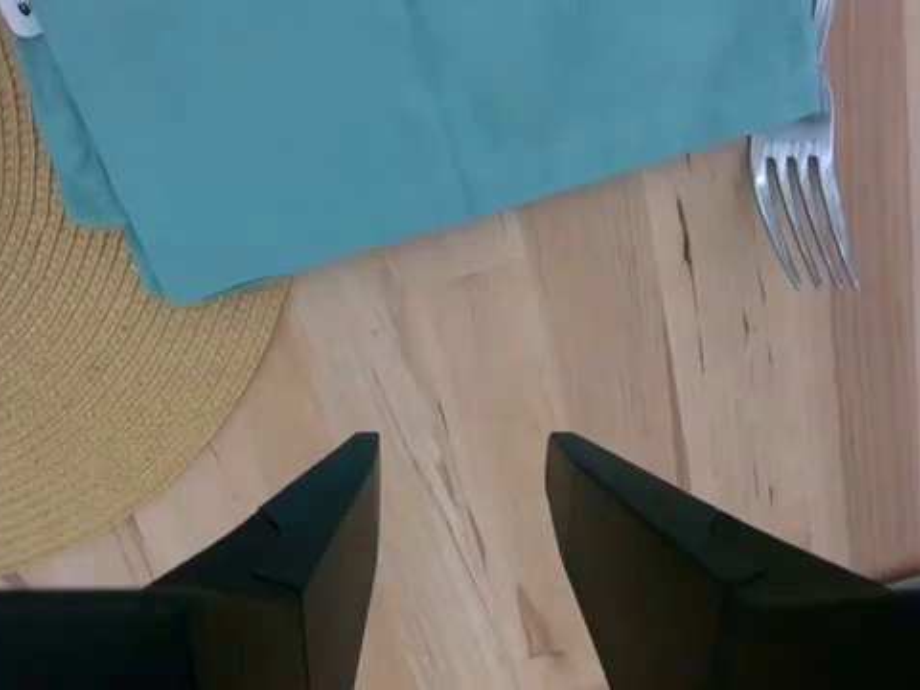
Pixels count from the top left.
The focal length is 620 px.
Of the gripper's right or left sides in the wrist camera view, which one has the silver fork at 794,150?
Right.

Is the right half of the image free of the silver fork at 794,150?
No.

